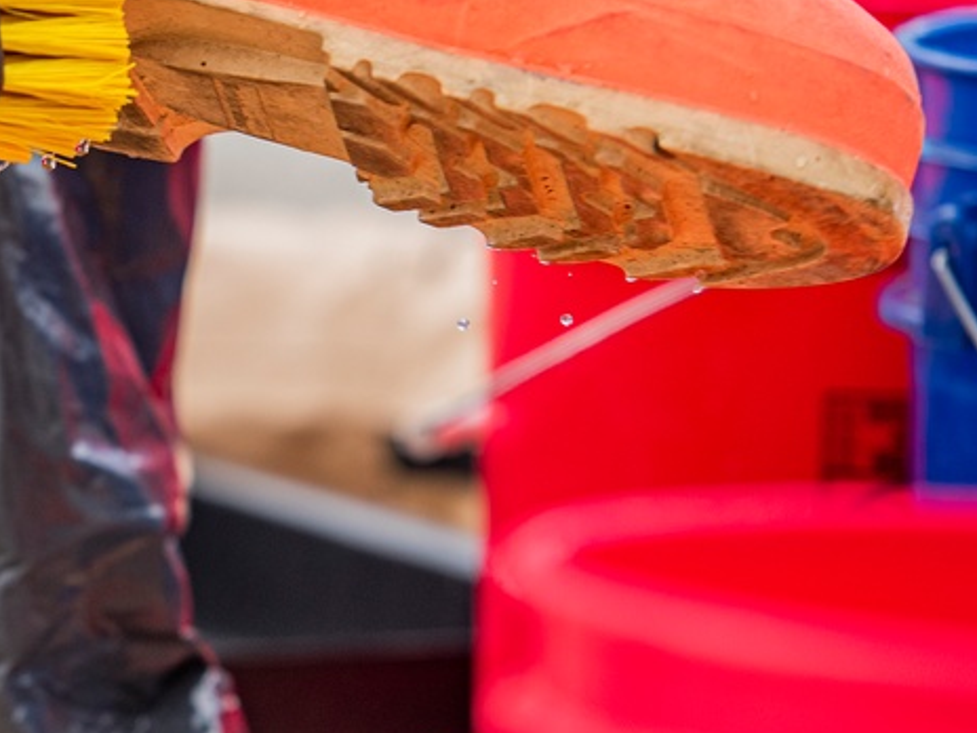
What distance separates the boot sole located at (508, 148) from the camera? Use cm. 93 centimeters.
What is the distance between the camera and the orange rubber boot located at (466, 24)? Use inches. 36 inches.
